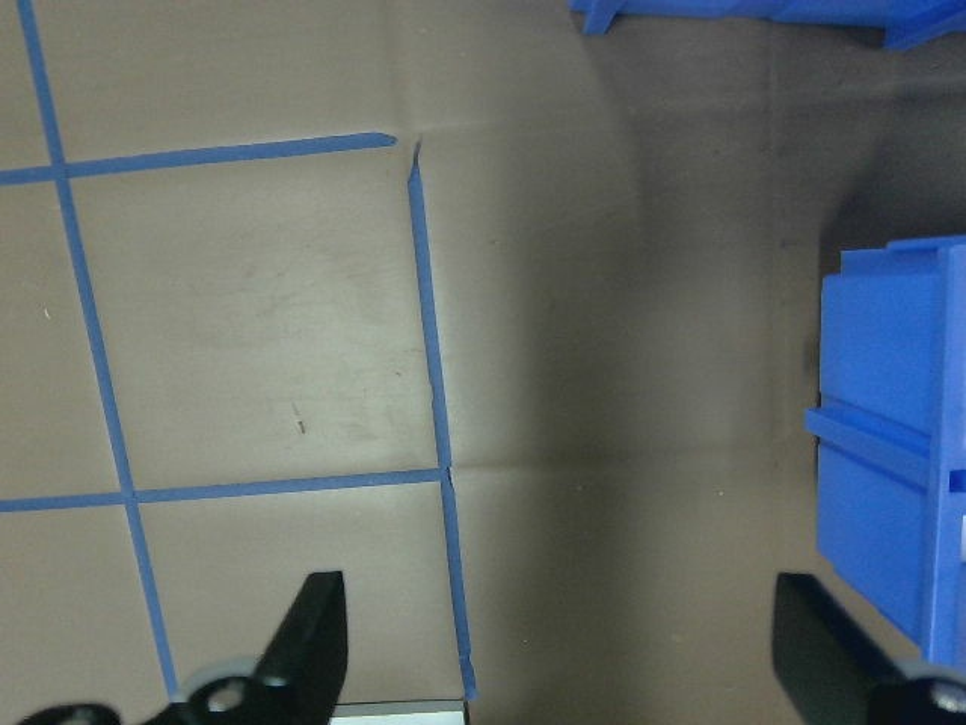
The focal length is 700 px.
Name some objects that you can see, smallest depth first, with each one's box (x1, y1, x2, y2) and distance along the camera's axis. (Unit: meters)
- blue plastic bin: [806, 236, 966, 669], 0.368 m
- blue tape: [0, 166, 54, 186], 0.474 m
- blue tape: [136, 468, 442, 503], 0.512 m
- blue tape: [0, 492, 124, 512], 0.525 m

